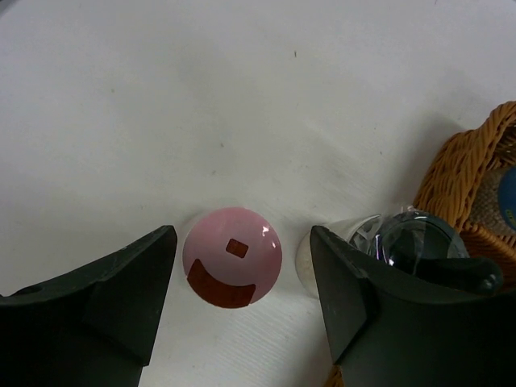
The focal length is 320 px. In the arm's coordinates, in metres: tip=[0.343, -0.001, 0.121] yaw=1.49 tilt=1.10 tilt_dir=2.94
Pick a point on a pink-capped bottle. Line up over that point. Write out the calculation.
Pink-capped bottle: at (232, 256)
Where the gripper would land: (242, 233)
Error right in the image ≈ -0.005 m
Error up in the image ≈ -0.011 m
Image right, in the arm's axes = (cos(yaw), sin(yaw)) = (cos(1.49), sin(1.49)) = (0.081, 0.997)
Image up, in the arm's axes = (-sin(yaw), cos(yaw)) = (-0.997, 0.081)
Move = error right × image right + error up × image up = -0.005 × (0.081, 0.997) + (-0.011) × (-0.997, 0.081) = (0.011, -0.006) m
Goal = tip + move = (0.343, -0.001) + (0.011, -0.006) = (0.354, -0.007) m
Distance to move = √(0.011² + (-0.006)²) = 0.013 m
Already lined up (within 0.02 m)? 0.013 < 0.02, so yes
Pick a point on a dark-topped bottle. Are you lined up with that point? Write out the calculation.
Dark-topped bottle: at (411, 237)
Where the gripper would land: (242, 233)
Error right in the image ≈ 0.085 m
Error up in the image ≈ -0.002 m
Image right, in the arm's axes = (cos(yaw), sin(yaw)) = (cos(1.49), sin(1.49)) = (0.081, 0.997)
Image up, in the arm's axes = (-sin(yaw), cos(yaw)) = (-0.997, 0.081)
Move = error right × image right + error up × image up = 0.085 × (0.081, 0.997) + (-0.002) × (-0.997, 0.081) = (0.009, 0.085) m
Goal = tip + move = (0.343, -0.001) + (0.009, 0.085) = (0.352, 0.084) m
Distance to move = √(0.009² + 0.085²) = 0.085 m
Lined up (within 0.02 m)? 0.085 ≥ 0.02, so no
